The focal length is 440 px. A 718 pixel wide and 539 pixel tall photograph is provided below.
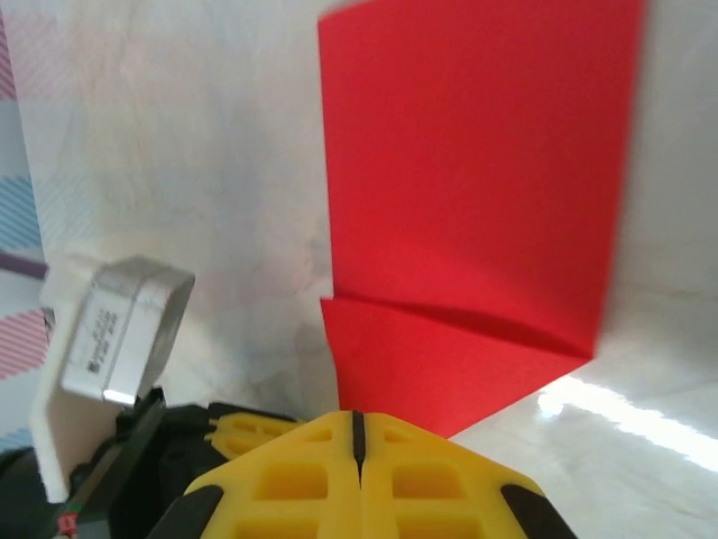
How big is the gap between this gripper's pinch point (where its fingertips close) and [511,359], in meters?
0.059

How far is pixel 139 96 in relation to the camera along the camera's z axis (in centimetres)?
26.0

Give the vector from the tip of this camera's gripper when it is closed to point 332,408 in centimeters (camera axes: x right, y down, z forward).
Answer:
(-1.1, 2.5, 10.2)

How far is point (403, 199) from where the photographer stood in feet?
0.474

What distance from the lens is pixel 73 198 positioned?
39.3cm

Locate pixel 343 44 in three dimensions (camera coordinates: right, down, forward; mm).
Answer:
(-3, -76, 147)

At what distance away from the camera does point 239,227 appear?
0.215 m

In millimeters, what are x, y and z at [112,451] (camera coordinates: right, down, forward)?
(-86, 65, 156)

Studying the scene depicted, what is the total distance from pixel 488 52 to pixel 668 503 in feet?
0.404

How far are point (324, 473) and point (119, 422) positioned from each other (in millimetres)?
145

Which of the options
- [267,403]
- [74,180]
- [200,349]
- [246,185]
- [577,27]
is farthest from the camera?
[74,180]

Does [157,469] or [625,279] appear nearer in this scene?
[625,279]

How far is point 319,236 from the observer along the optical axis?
177mm

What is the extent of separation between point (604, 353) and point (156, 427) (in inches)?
6.11

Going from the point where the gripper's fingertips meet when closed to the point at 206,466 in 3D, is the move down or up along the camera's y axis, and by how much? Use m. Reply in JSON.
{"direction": "down", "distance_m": 0.032}

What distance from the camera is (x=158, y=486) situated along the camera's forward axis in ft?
0.504

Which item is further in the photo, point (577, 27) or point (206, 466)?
point (206, 466)

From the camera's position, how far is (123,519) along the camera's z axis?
0.129m

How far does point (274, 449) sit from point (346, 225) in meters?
0.103

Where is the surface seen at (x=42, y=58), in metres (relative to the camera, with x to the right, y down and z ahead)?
(-0.265, -0.180, 0.371)

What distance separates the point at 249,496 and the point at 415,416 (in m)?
0.109

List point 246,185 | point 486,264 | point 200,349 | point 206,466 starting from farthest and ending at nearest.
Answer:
point 200,349
point 246,185
point 206,466
point 486,264

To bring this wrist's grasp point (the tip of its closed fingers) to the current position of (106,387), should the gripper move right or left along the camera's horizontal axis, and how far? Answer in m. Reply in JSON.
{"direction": "left", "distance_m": 0.081}

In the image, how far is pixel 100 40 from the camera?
11.14 inches

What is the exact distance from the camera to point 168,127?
0.797ft

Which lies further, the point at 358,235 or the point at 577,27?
the point at 358,235

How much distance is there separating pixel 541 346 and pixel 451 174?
5.5cm
